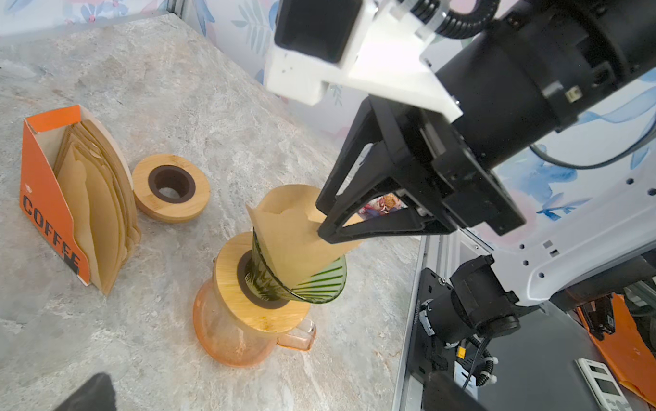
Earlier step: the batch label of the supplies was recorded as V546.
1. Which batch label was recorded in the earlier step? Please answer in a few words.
Batch label V546
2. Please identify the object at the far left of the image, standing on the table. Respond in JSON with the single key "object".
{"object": "orange box holding brown paper filters"}
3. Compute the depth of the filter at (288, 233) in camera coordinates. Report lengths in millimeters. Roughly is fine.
approximately 238 mm
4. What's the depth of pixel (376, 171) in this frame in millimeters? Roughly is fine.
approximately 179 mm
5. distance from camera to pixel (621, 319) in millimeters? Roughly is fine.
approximately 917 mm
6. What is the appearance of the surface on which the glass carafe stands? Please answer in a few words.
A grey and beige marbled tabletop
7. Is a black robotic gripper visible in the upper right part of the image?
Yes, a black robotic gripper is visible there.
